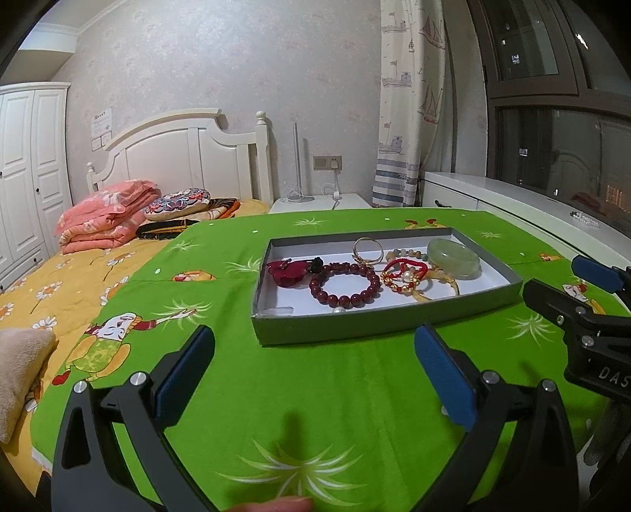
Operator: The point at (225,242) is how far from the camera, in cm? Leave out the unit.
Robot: 42.6
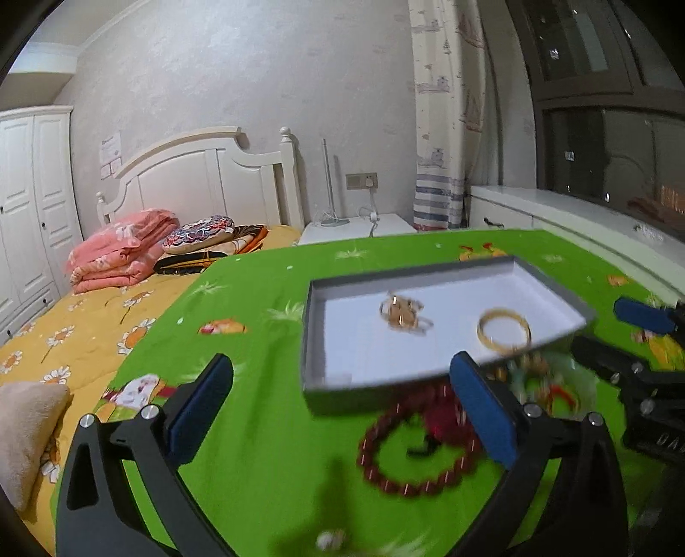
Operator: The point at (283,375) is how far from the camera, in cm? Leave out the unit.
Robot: 21.9
